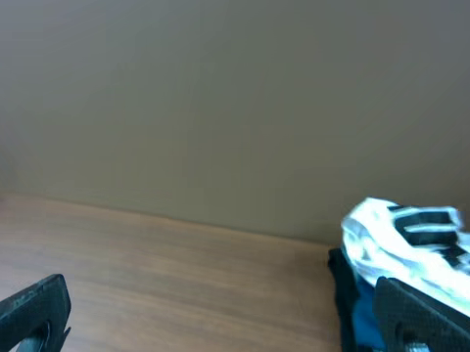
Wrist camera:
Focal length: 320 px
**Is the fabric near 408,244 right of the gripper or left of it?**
Right

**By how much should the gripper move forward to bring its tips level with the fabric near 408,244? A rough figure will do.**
26 cm

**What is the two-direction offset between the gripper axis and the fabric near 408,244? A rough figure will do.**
23 cm to the right and 17 cm down

